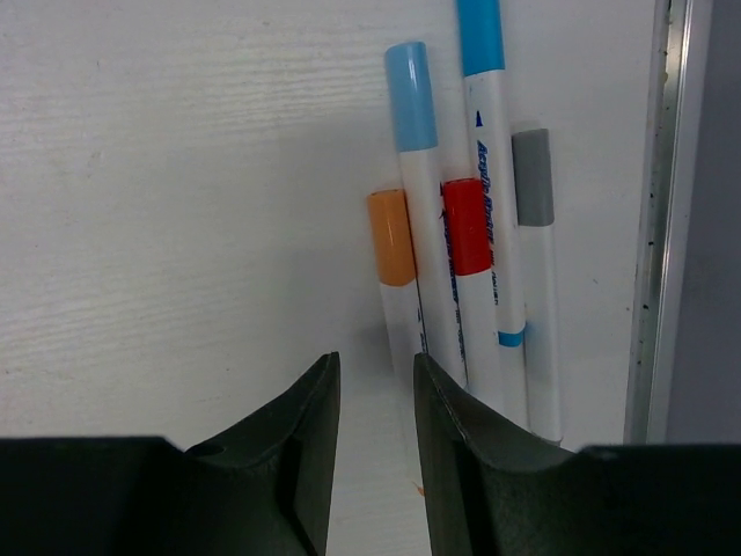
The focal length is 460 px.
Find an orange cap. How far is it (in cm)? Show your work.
Pixel: (387, 205)
Opposite edges: (384, 191), (399, 285)
Size in pixels = sqrt((399 - 384)^2 + (285 - 191)^2) = 95 px
True size ≈ 3.1 cm
Distance = focal length * true size / size in pixels = 460 * 3.1 / 95 = 15.0 cm
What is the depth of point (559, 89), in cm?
14.6
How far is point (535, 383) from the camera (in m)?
0.173
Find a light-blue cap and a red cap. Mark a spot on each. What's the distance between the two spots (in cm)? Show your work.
Light-blue cap: pixel (408, 72), depth ≈ 13.6 cm
Red cap: pixel (461, 194), depth ≈ 14.5 cm
Difference across the image ≈ 3.9 cm
Depth difference = 14.5 - 13.6 = 0.9 cm
Straight-line distance = sqrt(difference across the image^2 + depth difference^2) = sqrt(3.9^2 + 0.9^2) = 4.0 cm
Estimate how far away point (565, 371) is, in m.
0.177
